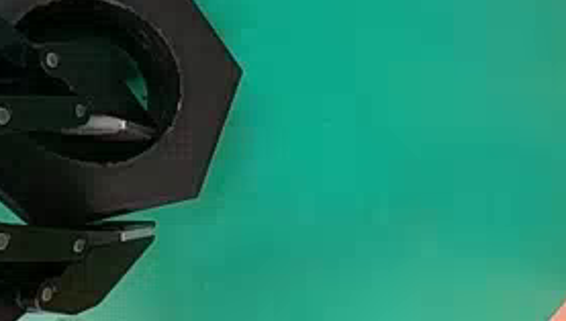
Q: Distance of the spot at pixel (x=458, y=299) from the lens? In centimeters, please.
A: 31.3 centimeters
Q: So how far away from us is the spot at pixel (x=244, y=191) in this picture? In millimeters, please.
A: 226 millimeters
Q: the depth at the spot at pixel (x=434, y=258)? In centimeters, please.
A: 29.7 centimeters
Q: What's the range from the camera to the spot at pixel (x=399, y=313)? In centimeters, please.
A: 28.3 centimeters
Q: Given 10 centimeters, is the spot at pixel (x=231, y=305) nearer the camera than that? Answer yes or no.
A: no
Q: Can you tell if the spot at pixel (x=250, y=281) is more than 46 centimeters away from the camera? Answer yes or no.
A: no
